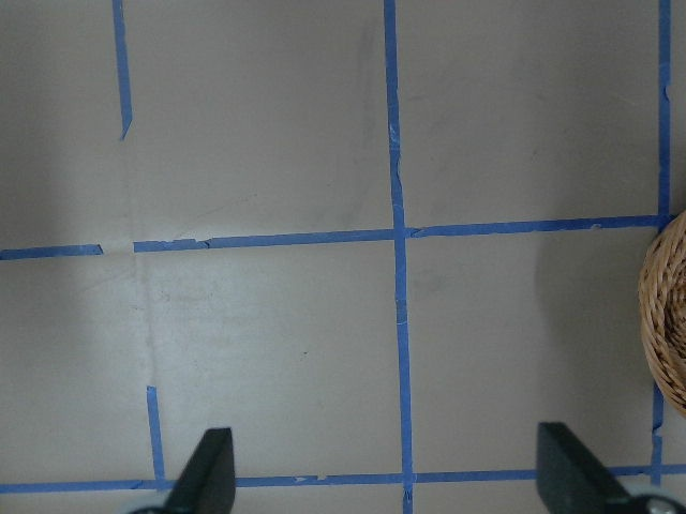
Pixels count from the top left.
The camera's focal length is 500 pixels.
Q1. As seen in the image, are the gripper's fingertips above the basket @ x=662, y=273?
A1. no

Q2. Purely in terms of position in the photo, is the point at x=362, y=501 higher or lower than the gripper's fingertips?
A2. lower

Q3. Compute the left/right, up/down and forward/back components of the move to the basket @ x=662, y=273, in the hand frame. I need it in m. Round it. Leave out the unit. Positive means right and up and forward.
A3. [0.23, 0.02, 0.22]

